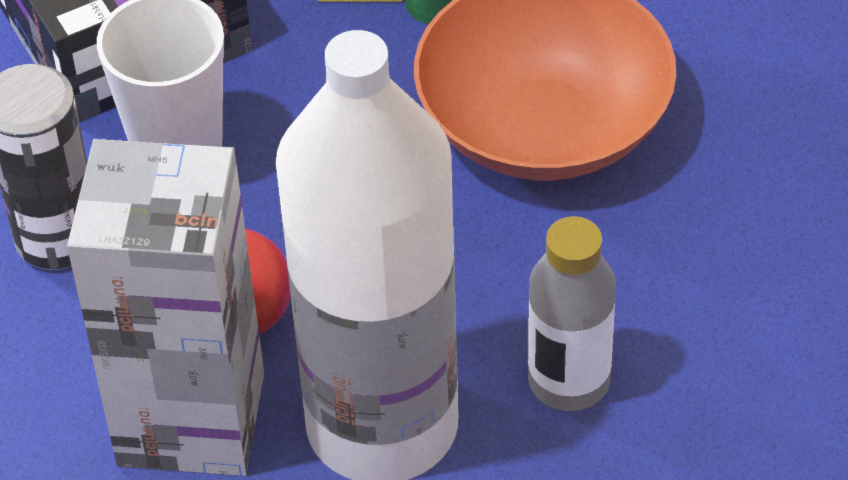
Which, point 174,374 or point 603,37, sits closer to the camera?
point 174,374

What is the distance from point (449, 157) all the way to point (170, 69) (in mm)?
334

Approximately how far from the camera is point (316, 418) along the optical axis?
1384mm

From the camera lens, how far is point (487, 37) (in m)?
1.586

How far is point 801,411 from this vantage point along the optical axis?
4.690ft

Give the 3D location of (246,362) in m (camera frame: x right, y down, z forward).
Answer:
(-0.099, 0.068, 1.385)

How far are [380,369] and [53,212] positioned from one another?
25.4 centimetres

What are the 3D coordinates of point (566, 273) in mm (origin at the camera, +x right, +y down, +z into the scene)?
(77, 18, 1347)

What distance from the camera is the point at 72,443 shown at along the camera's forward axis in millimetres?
1429

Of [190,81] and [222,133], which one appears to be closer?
[190,81]

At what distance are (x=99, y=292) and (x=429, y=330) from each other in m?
0.173

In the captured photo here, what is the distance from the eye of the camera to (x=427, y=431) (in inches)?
54.40

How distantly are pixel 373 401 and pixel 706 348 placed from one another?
22.6cm

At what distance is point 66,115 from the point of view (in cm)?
141.3

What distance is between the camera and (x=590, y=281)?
1.354 meters

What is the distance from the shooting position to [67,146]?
142.8 centimetres

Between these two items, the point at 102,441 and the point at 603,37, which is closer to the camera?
the point at 102,441
